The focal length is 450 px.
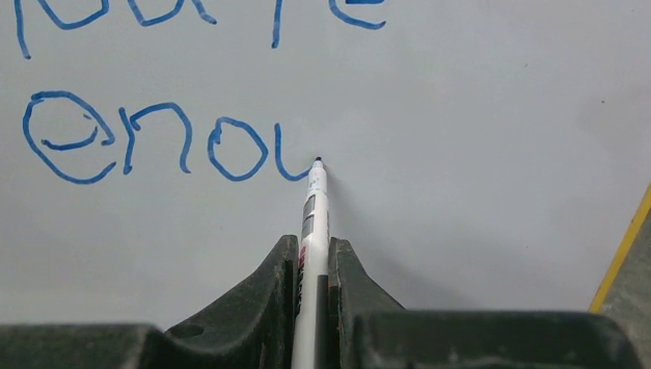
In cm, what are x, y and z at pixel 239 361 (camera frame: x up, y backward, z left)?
(-2.3, -5.9, 1.1)

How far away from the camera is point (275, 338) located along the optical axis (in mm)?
90

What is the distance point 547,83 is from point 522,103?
13mm

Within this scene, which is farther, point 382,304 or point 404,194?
point 404,194

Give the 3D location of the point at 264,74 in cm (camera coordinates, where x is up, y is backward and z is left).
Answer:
(4.6, -19.2, 2.6)

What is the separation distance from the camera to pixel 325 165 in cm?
21.1

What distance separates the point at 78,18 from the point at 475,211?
19.6 centimetres

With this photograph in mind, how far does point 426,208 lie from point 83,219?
16.5 centimetres

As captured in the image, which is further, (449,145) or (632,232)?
(632,232)

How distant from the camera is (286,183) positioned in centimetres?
21.4

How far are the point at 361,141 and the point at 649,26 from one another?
5.26 inches

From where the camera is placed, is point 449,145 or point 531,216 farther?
point 531,216

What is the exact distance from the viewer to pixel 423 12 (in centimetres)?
18.4

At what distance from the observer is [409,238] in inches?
9.16

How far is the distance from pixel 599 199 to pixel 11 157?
281 mm

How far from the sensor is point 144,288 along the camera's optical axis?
0.764 feet

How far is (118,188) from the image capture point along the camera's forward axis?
209 mm

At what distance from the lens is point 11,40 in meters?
0.18

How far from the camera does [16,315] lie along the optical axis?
0.23 metres

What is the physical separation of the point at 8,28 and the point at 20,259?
10.9cm

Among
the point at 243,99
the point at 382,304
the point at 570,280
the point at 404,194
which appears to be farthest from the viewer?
the point at 570,280

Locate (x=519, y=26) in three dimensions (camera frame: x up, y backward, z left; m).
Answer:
(0.066, -0.189, -0.082)

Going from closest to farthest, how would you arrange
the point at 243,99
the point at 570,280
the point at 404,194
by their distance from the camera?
the point at 243,99 < the point at 404,194 < the point at 570,280
